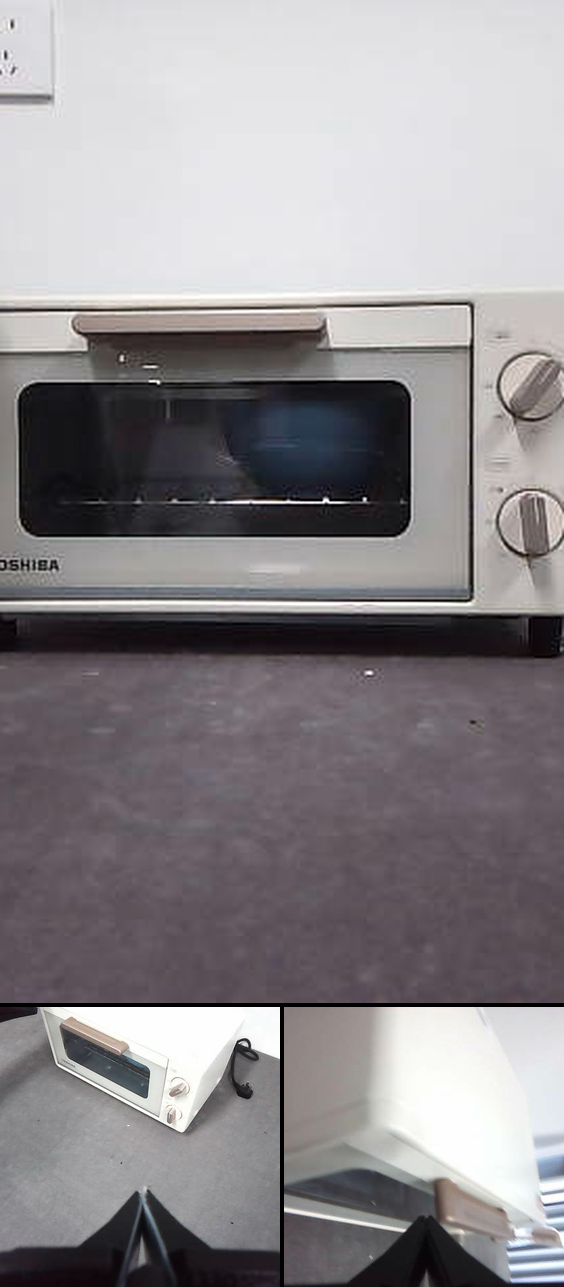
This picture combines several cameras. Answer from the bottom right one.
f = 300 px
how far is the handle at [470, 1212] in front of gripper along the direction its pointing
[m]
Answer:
Looks like 0.080 m.
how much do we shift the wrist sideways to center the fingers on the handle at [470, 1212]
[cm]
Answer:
Roughly 3.0 cm to the right.
